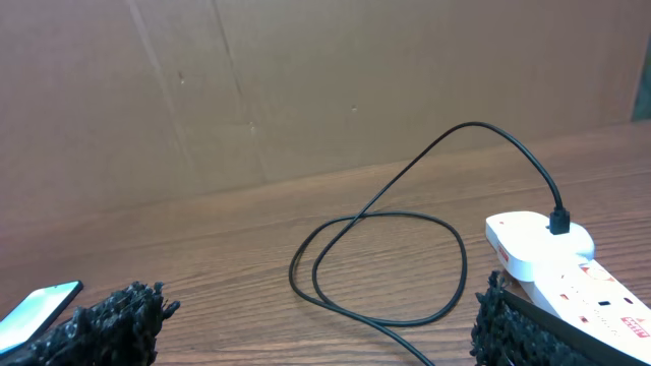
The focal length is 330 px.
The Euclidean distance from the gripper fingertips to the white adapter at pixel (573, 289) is 27.5 centimetres.
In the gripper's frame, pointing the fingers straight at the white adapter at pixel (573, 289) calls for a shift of 20.5 centimetres to the right and 12.1 centimetres down.
